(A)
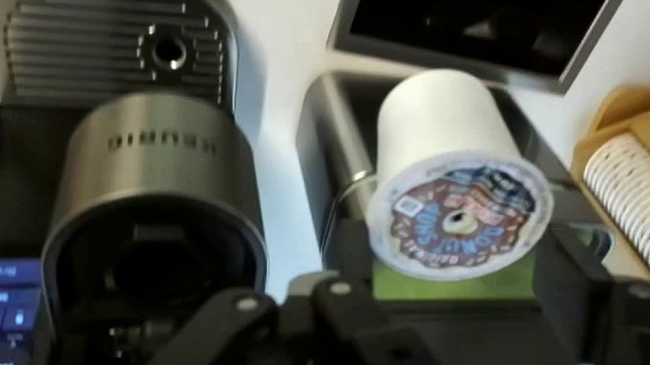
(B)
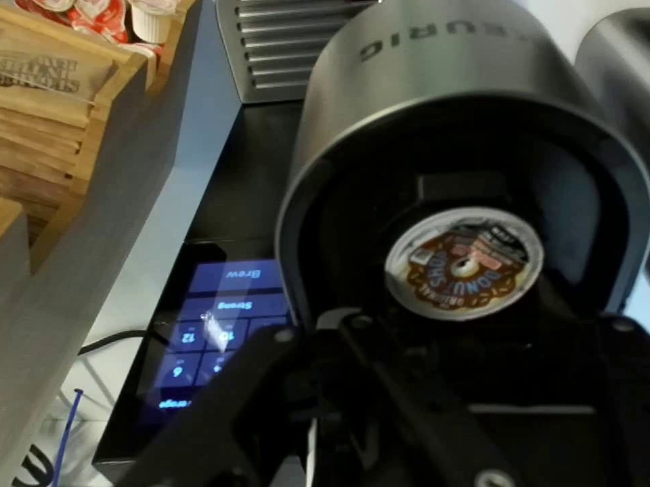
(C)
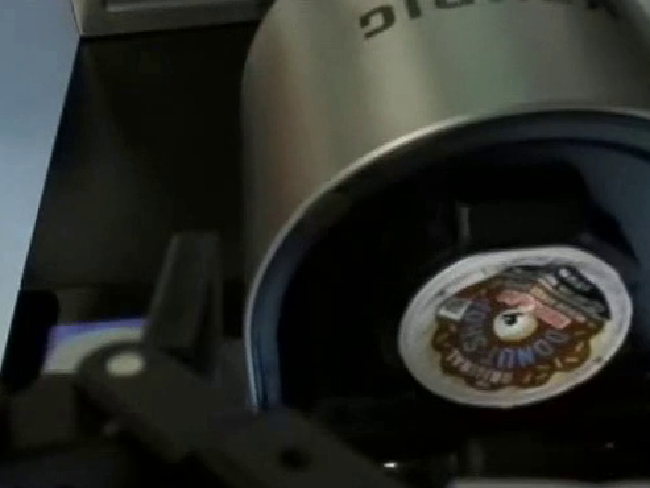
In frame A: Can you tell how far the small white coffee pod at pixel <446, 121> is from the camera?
6 in
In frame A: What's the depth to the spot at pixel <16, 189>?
18 in
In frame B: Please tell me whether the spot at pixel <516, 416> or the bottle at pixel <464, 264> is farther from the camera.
the bottle at pixel <464, 264>
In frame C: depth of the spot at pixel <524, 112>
7 in
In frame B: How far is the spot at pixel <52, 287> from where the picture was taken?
10 in
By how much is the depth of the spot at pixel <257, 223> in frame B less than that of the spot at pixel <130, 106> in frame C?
4 in
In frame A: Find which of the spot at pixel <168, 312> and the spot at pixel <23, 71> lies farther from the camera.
the spot at pixel <23, 71>
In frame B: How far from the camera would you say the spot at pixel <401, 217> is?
6 in
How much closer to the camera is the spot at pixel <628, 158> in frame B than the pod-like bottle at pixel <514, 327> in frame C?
4 in
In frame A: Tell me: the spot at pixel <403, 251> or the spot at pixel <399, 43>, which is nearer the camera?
the spot at pixel <403, 251>
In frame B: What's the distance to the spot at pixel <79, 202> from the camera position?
10 in
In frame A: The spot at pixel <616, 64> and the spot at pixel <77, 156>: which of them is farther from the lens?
the spot at pixel <616, 64>
